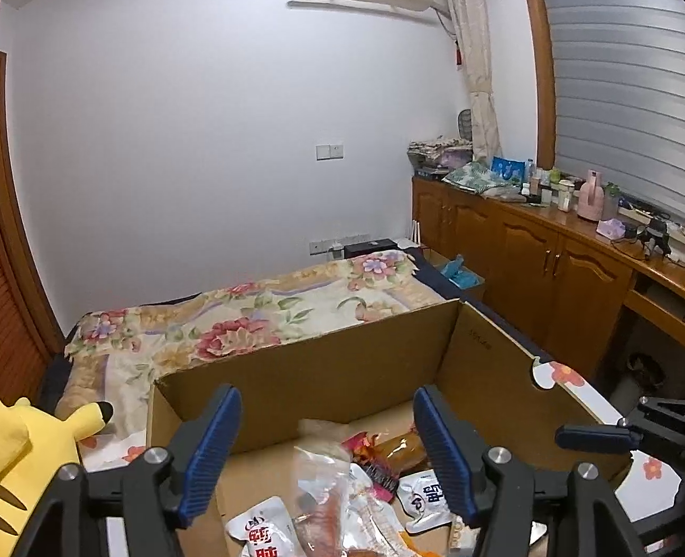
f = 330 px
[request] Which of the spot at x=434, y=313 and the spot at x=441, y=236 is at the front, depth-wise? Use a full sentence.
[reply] Looking at the spot at x=434, y=313 and the spot at x=441, y=236, the camera sits closer to the spot at x=434, y=313.
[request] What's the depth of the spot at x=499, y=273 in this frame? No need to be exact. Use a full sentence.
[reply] Seen from the camera, the spot at x=499, y=273 lies at a depth of 1.6 m.
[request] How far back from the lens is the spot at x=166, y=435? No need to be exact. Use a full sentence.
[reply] Measured from the camera, the spot at x=166, y=435 is 0.2 m away.
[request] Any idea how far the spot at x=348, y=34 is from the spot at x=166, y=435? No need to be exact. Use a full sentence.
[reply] Measured point to point, the spot at x=348, y=34 and the spot at x=166, y=435 are 2.1 m apart.
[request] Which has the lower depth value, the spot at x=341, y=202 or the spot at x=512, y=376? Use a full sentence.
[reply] For the spot at x=341, y=202 versus the spot at x=512, y=376, closer to the camera is the spot at x=512, y=376.
